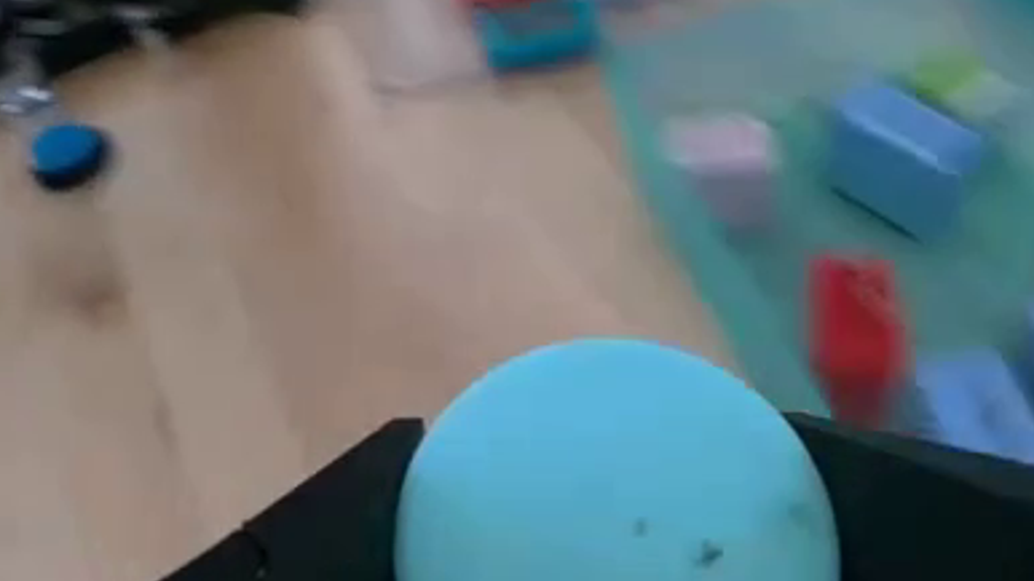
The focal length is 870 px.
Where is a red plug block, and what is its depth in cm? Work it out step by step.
Position in the image: (861, 357)
Edges: (810, 340), (904, 340)
Size in the image = 904 - 810 = 94 px
Real size ≈ 3.0 cm
Depth = focal length × real size / size in the image = 870 × 3.0 / 94 = 27.8 cm
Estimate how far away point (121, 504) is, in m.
0.36
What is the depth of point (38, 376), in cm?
40.4
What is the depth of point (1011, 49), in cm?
38.8
